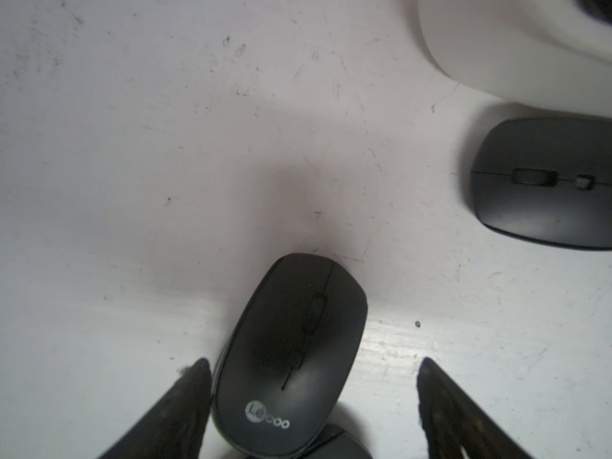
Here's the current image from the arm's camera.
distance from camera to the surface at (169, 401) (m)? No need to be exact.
That's 0.07 meters.
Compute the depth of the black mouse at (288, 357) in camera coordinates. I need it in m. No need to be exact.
I'd estimate 0.11 meters.
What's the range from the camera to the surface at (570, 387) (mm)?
About 152 millimeters.
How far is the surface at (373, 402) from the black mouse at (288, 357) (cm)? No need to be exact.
I'd say 7 centimeters.
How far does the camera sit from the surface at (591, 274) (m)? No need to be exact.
It's about 0.14 meters away.
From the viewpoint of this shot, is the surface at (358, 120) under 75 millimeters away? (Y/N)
N
